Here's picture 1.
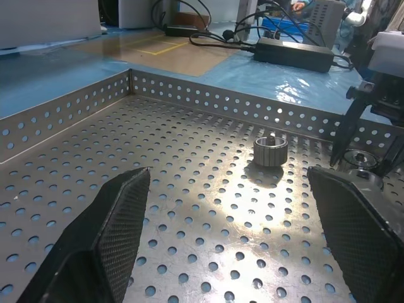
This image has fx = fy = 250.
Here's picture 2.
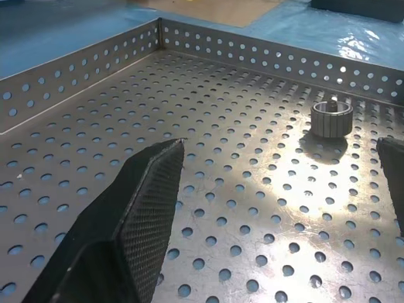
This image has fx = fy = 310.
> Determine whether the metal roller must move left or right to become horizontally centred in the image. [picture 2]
left
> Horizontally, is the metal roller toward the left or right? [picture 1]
right
